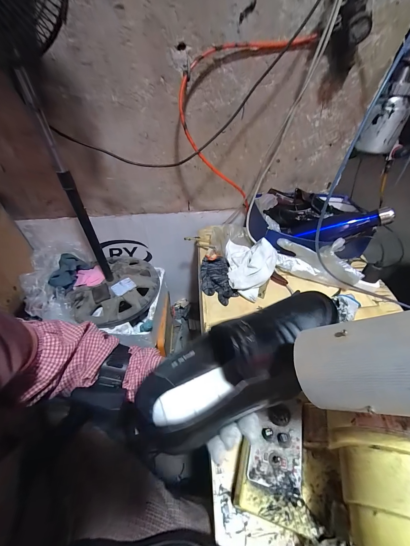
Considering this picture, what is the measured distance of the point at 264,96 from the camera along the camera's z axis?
1.939 feet

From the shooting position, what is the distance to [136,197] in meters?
0.762

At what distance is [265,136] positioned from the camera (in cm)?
62.6

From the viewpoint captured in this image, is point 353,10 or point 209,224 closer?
point 353,10

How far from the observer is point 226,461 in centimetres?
36.2

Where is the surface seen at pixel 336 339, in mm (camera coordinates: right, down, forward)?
(96, 49, 170)

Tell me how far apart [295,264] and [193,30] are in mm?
587

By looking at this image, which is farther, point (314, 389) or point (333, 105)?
point (333, 105)

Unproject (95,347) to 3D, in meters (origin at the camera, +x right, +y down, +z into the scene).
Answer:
(-0.153, 0.105, 0.326)

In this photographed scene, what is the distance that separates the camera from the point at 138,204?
78.4 cm

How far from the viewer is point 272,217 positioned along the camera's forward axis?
2.231 feet

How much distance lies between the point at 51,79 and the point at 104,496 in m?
0.818

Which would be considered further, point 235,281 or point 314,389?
point 235,281

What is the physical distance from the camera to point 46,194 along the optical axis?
0.729 m

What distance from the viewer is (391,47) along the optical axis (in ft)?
1.754

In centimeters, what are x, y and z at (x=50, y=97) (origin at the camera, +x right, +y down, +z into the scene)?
(-37.5, -42.6, 56.5)

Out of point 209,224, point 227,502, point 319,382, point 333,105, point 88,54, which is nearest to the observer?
point 319,382

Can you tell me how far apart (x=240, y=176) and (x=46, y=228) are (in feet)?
2.195

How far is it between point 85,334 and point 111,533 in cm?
25.9

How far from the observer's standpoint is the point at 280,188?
30.46 inches

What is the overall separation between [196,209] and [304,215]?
35.7 cm

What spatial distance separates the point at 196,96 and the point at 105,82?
217 millimetres

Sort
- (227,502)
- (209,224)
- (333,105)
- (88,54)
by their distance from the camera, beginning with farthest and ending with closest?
1. (209,224)
2. (333,105)
3. (88,54)
4. (227,502)
